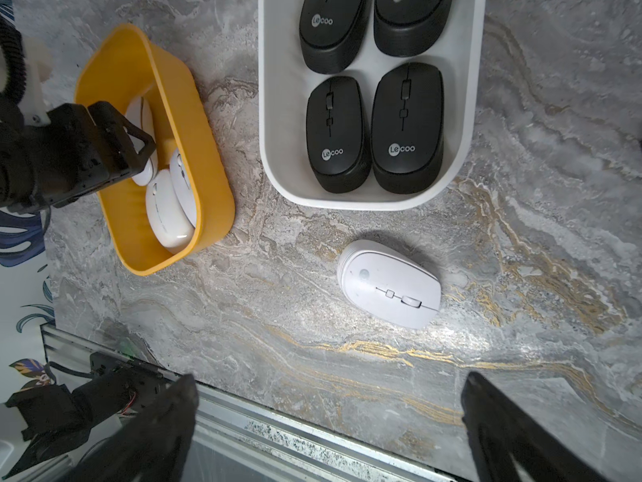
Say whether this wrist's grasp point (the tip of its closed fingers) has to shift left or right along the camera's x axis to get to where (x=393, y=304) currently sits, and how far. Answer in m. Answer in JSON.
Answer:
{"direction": "right", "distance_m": 0.059}

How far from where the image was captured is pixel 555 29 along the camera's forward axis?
0.615ft

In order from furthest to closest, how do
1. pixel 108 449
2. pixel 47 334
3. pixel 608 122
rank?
pixel 47 334 → pixel 608 122 → pixel 108 449

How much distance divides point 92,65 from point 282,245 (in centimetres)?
30.5

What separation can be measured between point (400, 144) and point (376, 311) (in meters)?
0.135

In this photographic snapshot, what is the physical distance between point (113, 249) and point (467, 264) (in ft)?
1.698

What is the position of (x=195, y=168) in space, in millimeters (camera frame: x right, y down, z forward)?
(-133, -73, 291)

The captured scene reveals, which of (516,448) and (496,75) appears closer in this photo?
(516,448)

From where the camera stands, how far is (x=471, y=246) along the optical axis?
229 mm

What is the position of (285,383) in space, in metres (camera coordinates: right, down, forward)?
(-0.043, 0.162, 0.336)

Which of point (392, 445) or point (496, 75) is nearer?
point (496, 75)

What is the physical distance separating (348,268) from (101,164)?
0.805 feet

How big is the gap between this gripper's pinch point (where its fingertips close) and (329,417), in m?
0.259

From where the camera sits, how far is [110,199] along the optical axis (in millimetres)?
354

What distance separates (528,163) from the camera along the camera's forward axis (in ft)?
0.671

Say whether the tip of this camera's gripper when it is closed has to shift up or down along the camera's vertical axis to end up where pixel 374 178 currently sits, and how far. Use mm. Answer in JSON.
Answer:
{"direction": "up", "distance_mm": 103}

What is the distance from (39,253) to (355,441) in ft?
2.353

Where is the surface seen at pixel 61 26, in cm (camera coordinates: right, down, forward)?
(-41.9, -32.4, 44.8)

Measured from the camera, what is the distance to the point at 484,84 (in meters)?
0.211

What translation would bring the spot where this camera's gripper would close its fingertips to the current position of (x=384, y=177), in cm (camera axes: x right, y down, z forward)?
(4.9, -9.9, 12.9)

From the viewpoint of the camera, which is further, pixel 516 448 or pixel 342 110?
pixel 342 110

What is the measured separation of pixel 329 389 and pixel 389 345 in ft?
0.300

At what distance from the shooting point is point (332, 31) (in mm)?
225

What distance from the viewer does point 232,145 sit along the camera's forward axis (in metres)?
0.330

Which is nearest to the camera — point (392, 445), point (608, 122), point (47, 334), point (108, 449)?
point (108, 449)

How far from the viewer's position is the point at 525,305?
0.216 meters

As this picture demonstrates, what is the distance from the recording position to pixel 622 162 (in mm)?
180
